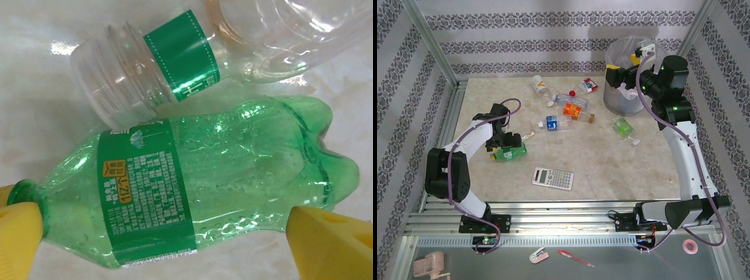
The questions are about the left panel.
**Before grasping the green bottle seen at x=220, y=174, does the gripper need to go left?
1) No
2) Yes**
1

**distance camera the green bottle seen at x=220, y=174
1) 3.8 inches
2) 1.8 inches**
1

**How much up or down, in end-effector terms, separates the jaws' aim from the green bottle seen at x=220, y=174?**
up: 0.5 inches

